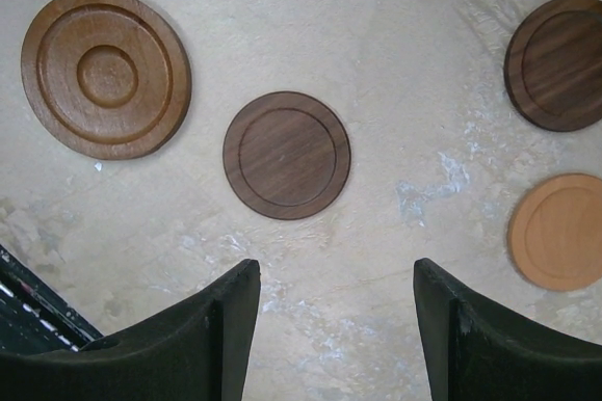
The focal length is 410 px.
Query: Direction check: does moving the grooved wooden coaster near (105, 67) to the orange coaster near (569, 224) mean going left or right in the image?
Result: Right
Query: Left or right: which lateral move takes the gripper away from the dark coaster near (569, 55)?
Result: Left
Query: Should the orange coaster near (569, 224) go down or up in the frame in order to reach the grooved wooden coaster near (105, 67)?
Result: Up
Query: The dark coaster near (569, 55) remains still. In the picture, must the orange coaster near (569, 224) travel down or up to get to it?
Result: Up
